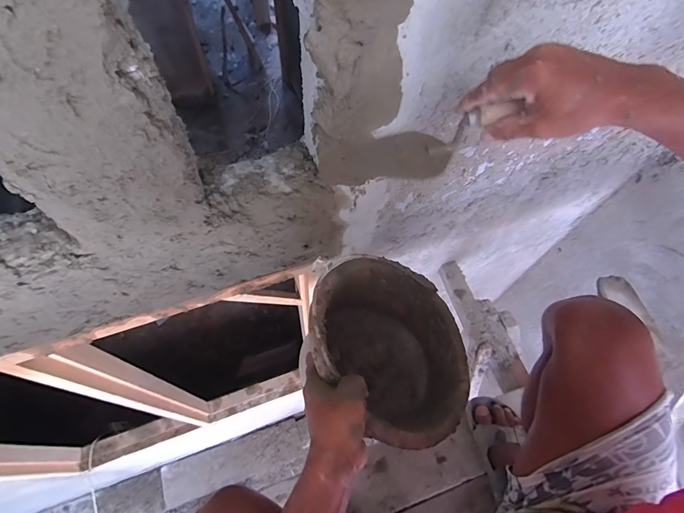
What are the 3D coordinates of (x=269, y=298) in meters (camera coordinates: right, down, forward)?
(-0.173, 0.102, 0.852)

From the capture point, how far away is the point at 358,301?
584 mm

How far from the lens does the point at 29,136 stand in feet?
1.001

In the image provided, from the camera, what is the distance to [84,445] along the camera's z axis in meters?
1.719

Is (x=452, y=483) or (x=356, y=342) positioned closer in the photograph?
(x=356, y=342)

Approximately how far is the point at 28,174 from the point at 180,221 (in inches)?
6.11

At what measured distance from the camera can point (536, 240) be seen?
1093 mm

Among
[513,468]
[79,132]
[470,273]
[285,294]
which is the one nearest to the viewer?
[79,132]

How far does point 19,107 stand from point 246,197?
24.7cm

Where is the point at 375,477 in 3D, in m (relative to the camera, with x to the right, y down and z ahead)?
(0.063, 0.413, 0.662)

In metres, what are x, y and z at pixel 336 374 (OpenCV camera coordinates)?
(-0.006, 0.131, 0.395)

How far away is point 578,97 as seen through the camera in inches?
11.73

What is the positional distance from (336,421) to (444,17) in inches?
15.90

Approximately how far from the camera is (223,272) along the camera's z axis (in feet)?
1.979

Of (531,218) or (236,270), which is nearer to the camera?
(236,270)

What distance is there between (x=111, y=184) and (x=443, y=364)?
490mm

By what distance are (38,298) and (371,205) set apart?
491 mm

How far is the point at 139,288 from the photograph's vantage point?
0.555 meters

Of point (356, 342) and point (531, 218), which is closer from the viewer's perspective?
point (356, 342)

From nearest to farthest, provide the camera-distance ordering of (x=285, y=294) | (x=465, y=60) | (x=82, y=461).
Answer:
(x=465, y=60)
(x=285, y=294)
(x=82, y=461)

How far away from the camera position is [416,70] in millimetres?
387

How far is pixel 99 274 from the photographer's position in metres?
0.492

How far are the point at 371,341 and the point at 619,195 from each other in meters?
0.821
